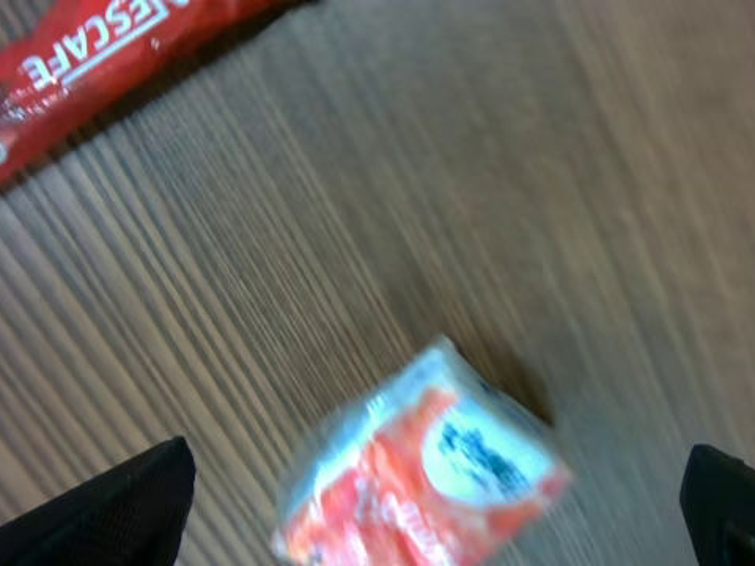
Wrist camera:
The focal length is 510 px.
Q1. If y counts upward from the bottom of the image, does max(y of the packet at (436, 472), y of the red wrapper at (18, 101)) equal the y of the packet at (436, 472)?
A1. no

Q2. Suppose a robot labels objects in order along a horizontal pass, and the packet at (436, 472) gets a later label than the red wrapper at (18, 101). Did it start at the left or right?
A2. left

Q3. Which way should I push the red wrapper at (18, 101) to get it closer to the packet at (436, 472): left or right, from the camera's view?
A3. right

